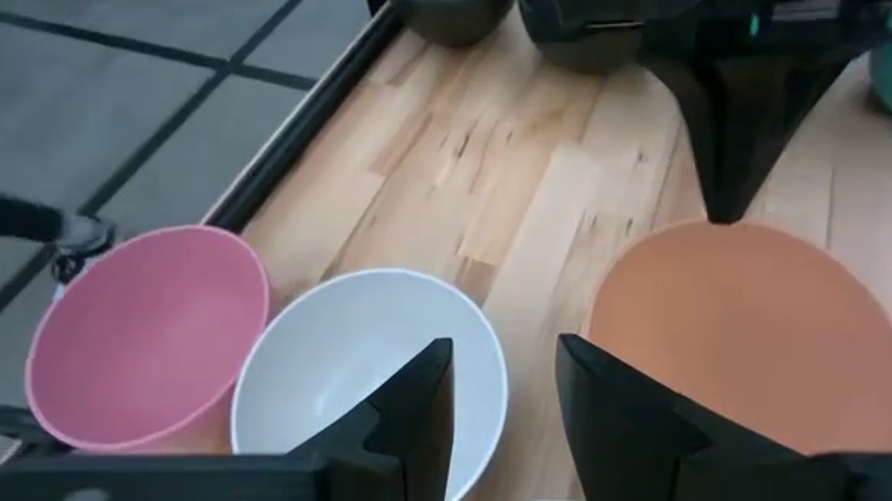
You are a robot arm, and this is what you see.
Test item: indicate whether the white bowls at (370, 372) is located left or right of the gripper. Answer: left
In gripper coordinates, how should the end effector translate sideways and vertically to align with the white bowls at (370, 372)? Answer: 6.8 centimetres left and 11.9 centimetres down
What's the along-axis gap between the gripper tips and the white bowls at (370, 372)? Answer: 18.8 centimetres
